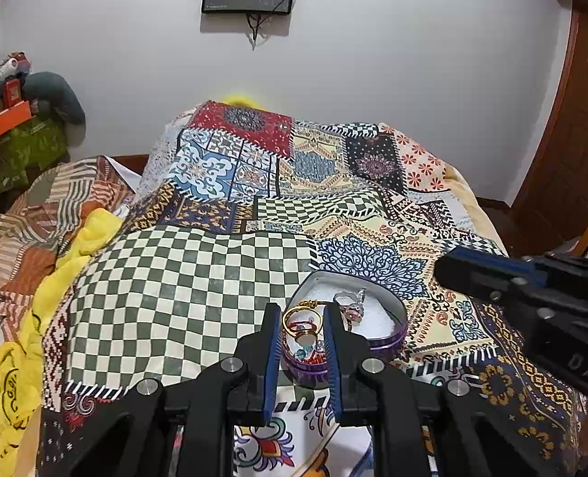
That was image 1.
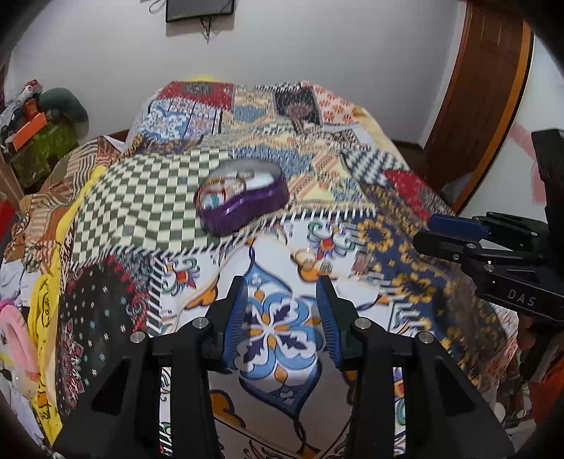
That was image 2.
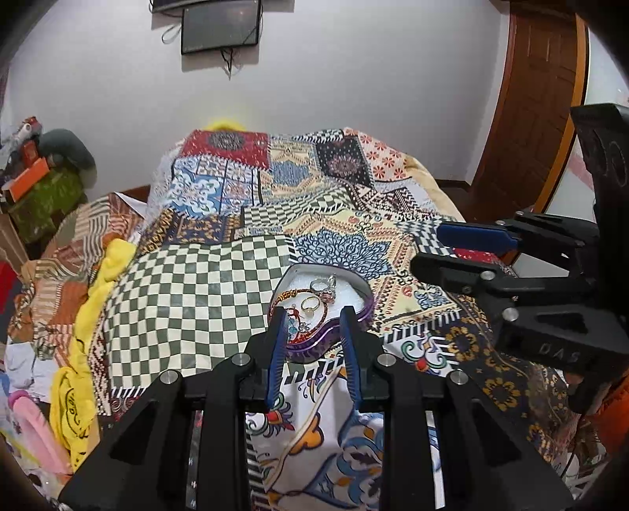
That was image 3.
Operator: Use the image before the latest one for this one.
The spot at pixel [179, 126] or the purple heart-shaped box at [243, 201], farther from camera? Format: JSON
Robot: {"result": "spot at pixel [179, 126]"}
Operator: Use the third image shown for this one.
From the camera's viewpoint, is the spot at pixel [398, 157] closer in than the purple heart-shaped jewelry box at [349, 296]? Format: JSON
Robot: {"result": false}
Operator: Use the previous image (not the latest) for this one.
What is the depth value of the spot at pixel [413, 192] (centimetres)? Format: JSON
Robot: {"result_cm": 32.6}
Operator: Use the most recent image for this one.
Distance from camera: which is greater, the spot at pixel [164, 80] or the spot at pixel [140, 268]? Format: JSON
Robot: {"result": "spot at pixel [164, 80]"}
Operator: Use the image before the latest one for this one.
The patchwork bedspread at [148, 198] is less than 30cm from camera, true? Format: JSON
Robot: {"result": true}
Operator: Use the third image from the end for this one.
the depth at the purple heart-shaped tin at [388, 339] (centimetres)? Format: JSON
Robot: {"result_cm": 18.1}
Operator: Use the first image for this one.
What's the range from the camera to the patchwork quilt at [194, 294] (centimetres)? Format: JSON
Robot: {"result_cm": 24.0}
